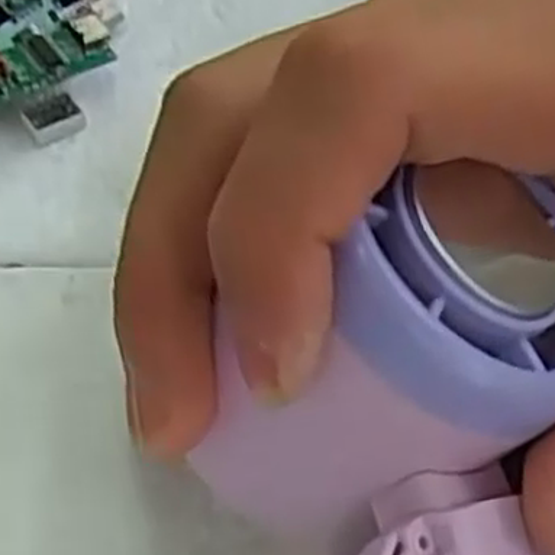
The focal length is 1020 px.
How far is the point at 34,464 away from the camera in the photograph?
190 mm

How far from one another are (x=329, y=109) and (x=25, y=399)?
100 millimetres

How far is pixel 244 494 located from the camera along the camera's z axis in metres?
0.164

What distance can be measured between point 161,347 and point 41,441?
5.3 cm

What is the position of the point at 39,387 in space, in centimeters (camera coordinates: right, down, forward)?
(-4.5, 2.1, 19.9)

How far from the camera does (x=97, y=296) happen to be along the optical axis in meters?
0.210

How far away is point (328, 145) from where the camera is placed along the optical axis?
125 mm

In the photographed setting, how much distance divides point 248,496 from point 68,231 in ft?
0.279

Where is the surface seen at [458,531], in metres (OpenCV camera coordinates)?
(0.025, 0.035, 0.141)

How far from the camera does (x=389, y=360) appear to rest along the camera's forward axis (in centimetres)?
13.5

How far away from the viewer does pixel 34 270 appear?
0.217 metres

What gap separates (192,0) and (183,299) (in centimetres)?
13.2

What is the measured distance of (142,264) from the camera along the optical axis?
0.152 metres

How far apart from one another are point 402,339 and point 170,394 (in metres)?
0.038

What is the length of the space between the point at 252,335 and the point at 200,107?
3.6cm

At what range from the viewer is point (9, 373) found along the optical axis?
200 millimetres

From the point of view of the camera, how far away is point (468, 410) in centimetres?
13.7

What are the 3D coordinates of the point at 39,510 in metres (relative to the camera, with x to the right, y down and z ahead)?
(-0.042, 0.042, 0.185)
